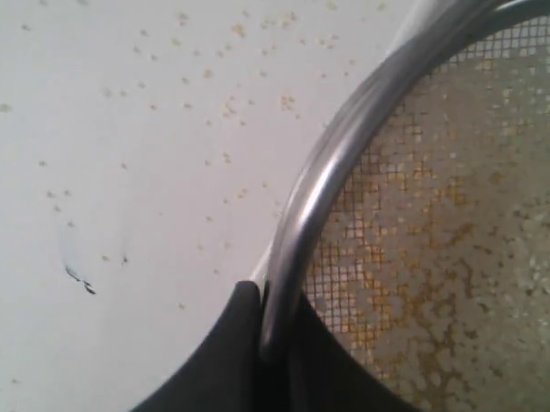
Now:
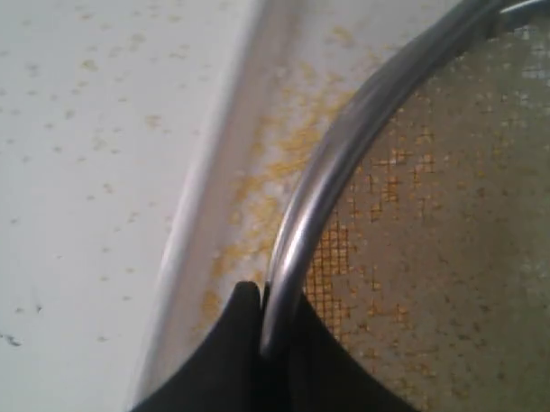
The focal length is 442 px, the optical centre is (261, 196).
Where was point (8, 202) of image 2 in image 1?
[123, 144]
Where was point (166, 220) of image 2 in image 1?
[273, 203]
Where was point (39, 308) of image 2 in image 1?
[124, 260]
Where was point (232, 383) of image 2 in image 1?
on the gripper
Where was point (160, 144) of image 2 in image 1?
[289, 125]
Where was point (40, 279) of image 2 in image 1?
[134, 231]
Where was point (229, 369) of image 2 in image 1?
on the gripper
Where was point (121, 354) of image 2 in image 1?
[194, 327]
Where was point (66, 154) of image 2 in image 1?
[194, 110]
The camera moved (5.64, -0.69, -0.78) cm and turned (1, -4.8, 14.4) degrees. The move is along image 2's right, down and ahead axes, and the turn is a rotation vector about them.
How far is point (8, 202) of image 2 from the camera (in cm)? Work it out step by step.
Same point in image 1: (123, 144)
Lens distortion: small
With the camera's turn undone = (123, 144) rotated by (-1, 4.8, -14.4) degrees = (155, 183)
Shift in x = 155 - 8 = 147 px
Pixels from centre = 155 - 261 = -106 px
Depth = (focal length * move right - pixels from centre * move ahead) / shift = (442 * 5.64 - (-106) * (-0.78)) / 147 = (2492.88 - 82.68) / 147 = 2410.2 / 147 = 16.4 cm
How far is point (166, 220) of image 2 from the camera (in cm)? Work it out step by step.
Same point in image 1: (273, 203)
Lens distortion: small
With the camera's turn undone = (273, 203) rotated by (-1, 4.8, -14.4) degrees = (312, 203)
Shift in x = 312 - 166 = 146 px
Pixels from centre = 312 - 261 = 51 px
Depth = (focal length * move right - pixels from centre * move ahead) / shift = (442 * 5.64 - 51 * (-0.78)) / 146 = (2492.88 - (-39.78)) / 146 = 2532.66 / 146 = 17.3 cm
